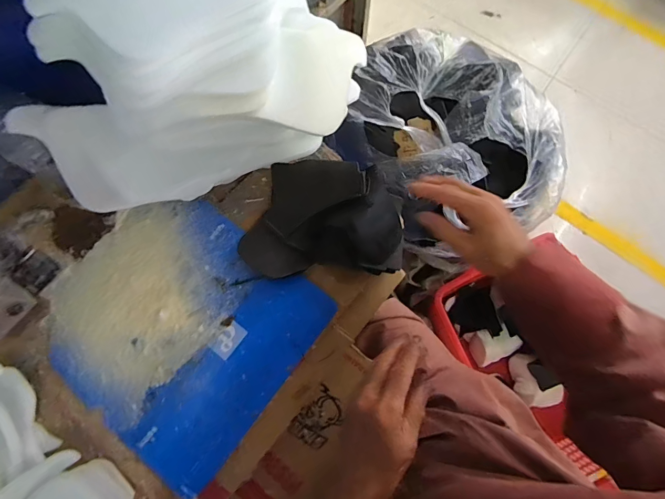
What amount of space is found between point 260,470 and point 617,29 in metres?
1.874

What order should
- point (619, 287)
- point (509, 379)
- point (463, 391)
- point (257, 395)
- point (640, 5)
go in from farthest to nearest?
point (640, 5), point (619, 287), point (509, 379), point (463, 391), point (257, 395)

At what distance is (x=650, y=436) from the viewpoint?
29.3 cm

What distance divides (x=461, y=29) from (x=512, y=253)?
137.6 cm

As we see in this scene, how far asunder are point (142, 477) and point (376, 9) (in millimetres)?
1628

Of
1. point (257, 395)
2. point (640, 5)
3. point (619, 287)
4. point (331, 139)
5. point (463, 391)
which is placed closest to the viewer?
point (257, 395)

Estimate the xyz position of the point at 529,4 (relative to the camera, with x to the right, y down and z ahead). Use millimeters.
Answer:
(757, -941, 1438)

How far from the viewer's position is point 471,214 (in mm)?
380

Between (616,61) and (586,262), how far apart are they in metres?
0.773

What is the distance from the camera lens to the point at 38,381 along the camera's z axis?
0.482 m

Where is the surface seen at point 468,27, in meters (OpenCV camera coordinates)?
(0.517, -0.847, 1.422)

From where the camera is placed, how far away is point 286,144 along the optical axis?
49.6 cm

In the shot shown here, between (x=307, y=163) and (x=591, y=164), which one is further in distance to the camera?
(x=591, y=164)

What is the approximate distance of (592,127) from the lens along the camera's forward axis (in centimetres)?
130.9

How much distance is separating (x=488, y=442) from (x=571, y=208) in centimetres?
105.3

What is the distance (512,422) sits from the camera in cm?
56.3

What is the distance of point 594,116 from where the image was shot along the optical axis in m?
1.313

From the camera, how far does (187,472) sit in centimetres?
45.4

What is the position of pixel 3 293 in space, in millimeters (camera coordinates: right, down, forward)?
(-209, 28, 238)

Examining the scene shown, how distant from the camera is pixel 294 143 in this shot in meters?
0.501

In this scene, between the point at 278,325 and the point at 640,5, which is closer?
the point at 278,325

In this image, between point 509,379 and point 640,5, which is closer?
point 509,379

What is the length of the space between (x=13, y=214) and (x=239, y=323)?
0.365 metres
